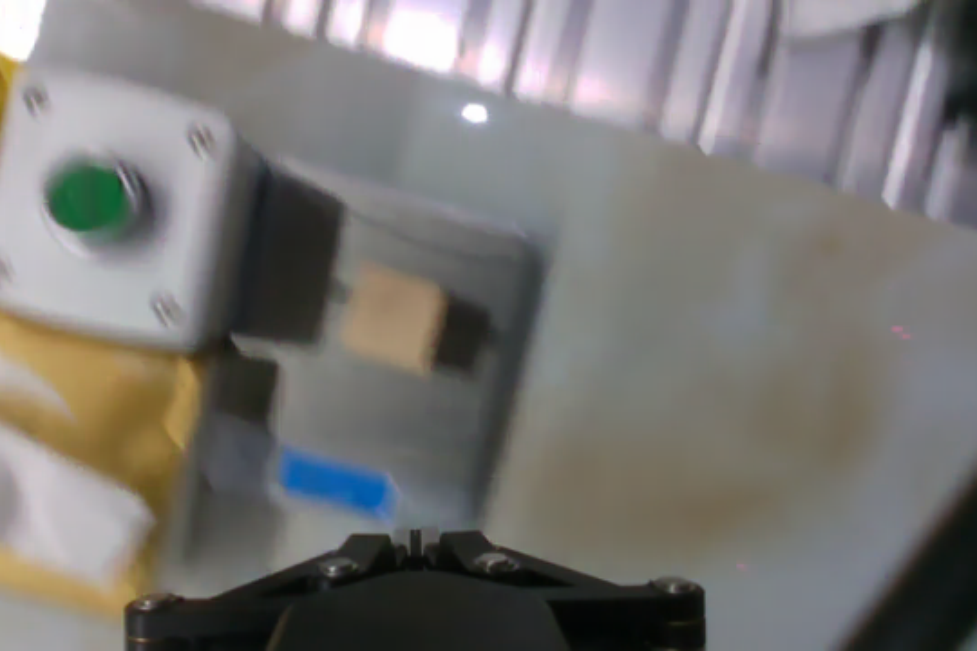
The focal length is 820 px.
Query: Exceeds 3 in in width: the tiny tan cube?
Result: Nope.
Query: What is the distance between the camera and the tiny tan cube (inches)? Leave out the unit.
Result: 11.1
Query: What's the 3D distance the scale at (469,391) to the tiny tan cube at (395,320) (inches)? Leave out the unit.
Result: 2.1
